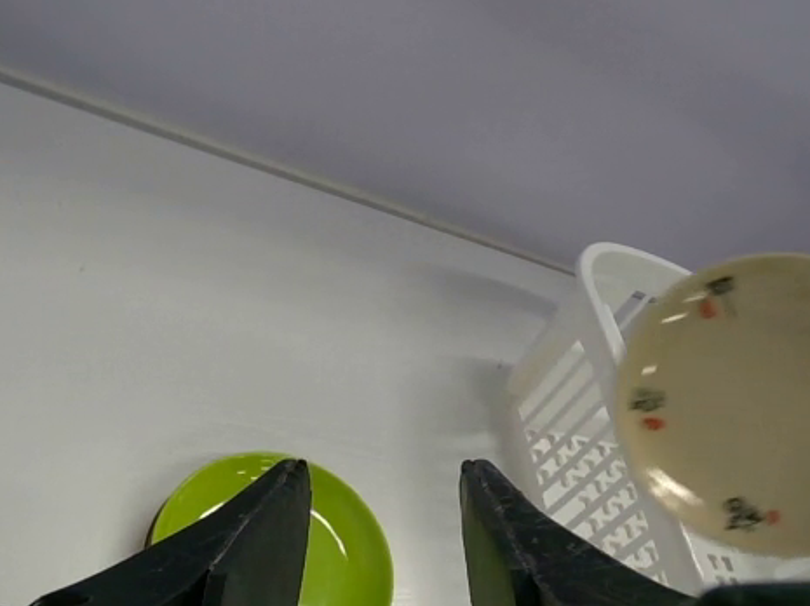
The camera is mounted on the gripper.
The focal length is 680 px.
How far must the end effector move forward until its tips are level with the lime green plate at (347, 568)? Approximately 11.2cm
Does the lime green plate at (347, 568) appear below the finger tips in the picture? Yes
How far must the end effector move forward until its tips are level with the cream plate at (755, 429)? Approximately 12.2cm
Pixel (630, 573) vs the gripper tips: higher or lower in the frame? Lower
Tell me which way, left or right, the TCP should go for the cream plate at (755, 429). Right
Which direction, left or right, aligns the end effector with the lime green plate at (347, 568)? Left
